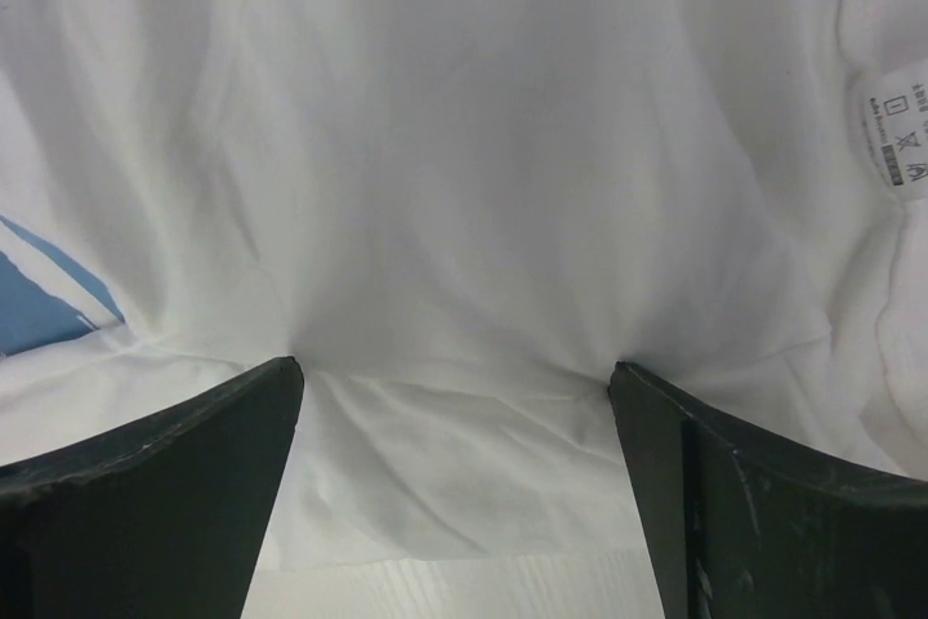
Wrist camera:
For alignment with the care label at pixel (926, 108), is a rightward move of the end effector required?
Yes.

